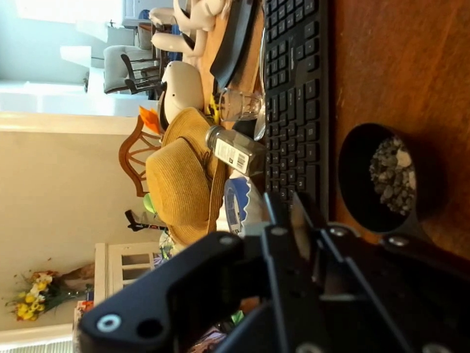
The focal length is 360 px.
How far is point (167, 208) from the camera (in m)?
0.75
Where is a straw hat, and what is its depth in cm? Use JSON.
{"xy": [187, 174], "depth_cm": 72.9}
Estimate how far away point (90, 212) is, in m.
2.17
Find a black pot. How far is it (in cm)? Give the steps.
Location: (385, 222)
Edges: (338, 165), (441, 200)
Size in pixels = √((441 − 338)² + (200 − 165)²) = 109 px
Physical size ≈ 8.7 cm
Depth = focal length × physical size / size in pixels = 360 × 8.7 / 109 = 28.7 cm
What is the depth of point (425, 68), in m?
0.28
